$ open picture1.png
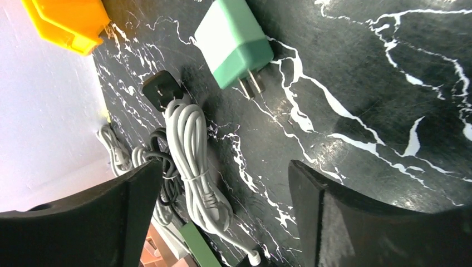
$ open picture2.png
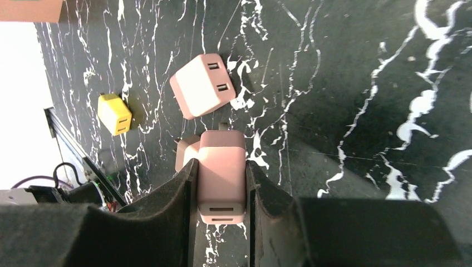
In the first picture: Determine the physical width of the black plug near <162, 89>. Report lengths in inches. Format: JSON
{"answer_in": 1.4}
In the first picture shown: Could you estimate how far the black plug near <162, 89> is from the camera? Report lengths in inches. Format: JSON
{"answer_in": 9.7}
